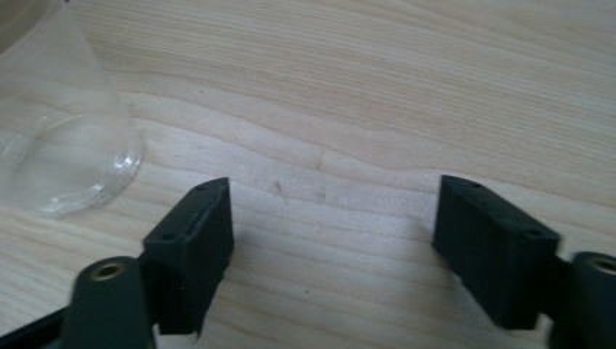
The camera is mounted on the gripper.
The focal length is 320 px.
Looking at the cup seen at (58, 146) and point (443, 256), the camera sits closer to point (443, 256).
Of the pair point (371, 138) and point (250, 301), the one farther out is point (371, 138).
From the cup seen at (58, 146) to point (233, 66) it is 7.8 cm.
Checking point (233, 66) against point (51, 181), the farther from the camera turns out to be point (233, 66).
